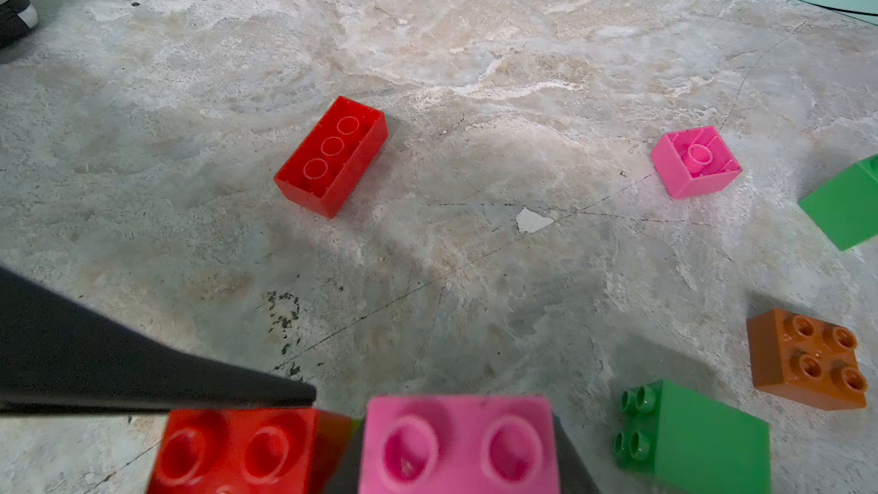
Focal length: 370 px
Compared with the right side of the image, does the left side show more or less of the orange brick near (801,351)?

Less

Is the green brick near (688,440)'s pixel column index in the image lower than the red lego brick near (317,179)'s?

No

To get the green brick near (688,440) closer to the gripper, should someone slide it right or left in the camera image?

Left

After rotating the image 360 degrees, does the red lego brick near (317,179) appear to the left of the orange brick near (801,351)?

Yes

